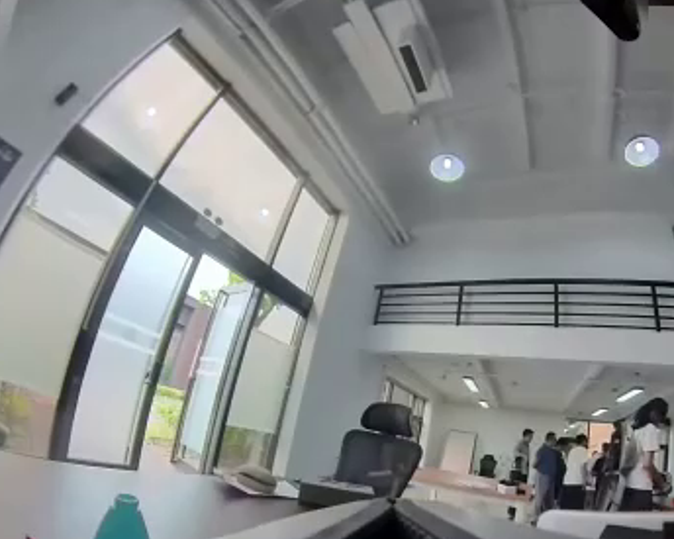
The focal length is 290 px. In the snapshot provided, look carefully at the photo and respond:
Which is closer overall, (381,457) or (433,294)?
(381,457)

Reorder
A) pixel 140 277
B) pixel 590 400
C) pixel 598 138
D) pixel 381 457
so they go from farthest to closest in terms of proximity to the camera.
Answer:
pixel 590 400
pixel 598 138
pixel 140 277
pixel 381 457

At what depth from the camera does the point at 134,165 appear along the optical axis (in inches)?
105.35

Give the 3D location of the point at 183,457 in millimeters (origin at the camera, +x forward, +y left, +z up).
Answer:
(2833, 1879, -2041)

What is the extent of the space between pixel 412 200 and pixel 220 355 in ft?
14.959

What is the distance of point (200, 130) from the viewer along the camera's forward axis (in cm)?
333.2

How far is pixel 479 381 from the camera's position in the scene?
4.973 m

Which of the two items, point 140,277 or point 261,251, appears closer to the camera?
point 140,277

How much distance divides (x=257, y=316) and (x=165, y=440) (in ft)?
5.936

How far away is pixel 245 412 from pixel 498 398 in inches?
201.69

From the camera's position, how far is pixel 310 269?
4.608 m

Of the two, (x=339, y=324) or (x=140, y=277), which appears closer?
(x=140, y=277)

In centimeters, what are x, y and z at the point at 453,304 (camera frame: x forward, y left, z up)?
(452.9, -187.5, -52.0)

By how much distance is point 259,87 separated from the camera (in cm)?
364.5

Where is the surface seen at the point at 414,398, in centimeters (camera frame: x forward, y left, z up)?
(570.8, -162.8, -272.8)

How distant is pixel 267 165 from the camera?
4133 millimetres

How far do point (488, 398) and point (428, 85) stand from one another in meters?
5.689

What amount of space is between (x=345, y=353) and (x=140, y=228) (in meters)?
3.208

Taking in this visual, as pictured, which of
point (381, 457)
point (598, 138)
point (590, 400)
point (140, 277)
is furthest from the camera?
point (590, 400)

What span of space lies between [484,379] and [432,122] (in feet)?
15.293

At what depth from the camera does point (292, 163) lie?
444.2 cm

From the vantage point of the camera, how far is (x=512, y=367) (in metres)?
4.196

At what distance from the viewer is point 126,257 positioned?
2549 millimetres
